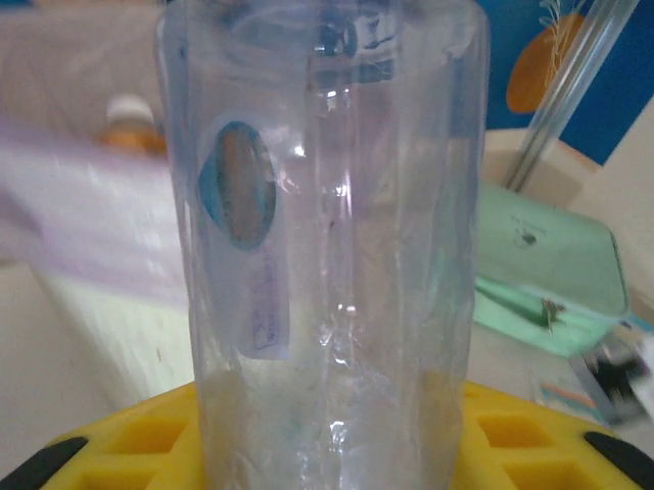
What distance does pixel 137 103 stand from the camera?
10.99 inches

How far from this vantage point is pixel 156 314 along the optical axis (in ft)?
0.75

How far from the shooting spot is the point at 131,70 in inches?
13.79

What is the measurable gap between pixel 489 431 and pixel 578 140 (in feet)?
2.56

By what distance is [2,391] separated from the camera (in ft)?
1.22

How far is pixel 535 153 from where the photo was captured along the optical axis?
757mm

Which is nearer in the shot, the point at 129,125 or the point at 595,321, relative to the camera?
the point at 129,125

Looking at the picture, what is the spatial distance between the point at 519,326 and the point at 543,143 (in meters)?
0.42

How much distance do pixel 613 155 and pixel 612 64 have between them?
0.468ft

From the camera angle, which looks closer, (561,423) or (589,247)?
(561,423)

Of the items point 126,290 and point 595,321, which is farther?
point 595,321

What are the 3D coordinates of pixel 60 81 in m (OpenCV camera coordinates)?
(-0.207, -0.127, 0.308)

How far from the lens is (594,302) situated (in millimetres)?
464

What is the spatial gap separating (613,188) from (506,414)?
2.454 feet

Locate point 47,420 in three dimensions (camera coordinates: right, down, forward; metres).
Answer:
(-0.252, 0.158, 0.358)

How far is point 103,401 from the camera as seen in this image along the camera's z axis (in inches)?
14.90

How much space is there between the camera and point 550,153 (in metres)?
0.75

